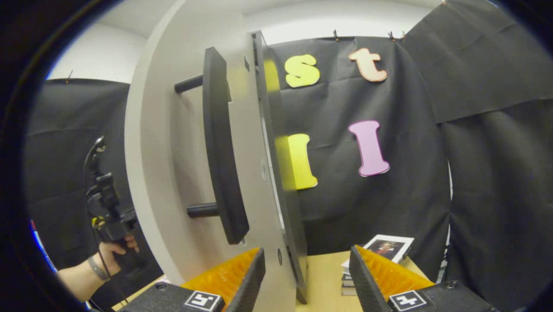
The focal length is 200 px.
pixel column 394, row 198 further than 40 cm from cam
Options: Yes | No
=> Yes
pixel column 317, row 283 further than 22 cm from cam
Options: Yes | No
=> Yes
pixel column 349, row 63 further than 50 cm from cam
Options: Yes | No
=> Yes
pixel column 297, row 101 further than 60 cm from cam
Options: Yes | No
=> Yes
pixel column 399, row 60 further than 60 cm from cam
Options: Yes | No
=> Yes
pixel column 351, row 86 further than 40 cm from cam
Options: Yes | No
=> Yes
